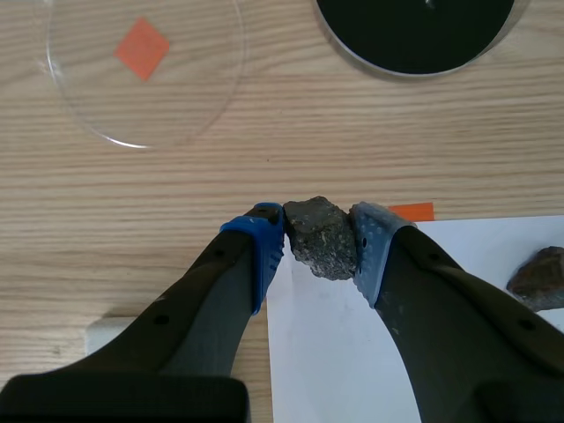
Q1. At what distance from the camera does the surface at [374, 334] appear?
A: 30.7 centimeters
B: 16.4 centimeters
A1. B: 16.4 centimeters

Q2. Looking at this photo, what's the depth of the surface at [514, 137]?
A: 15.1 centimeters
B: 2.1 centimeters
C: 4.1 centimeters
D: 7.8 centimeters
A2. A: 15.1 centimeters

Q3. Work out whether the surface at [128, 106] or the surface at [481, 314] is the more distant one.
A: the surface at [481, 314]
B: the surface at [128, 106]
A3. B: the surface at [128, 106]

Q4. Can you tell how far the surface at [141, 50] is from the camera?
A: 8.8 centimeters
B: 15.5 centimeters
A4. B: 15.5 centimeters

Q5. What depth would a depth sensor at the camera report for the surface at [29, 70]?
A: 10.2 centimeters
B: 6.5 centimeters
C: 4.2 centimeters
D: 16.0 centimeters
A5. D: 16.0 centimeters

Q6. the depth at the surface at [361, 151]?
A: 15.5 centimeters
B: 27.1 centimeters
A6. A: 15.5 centimeters

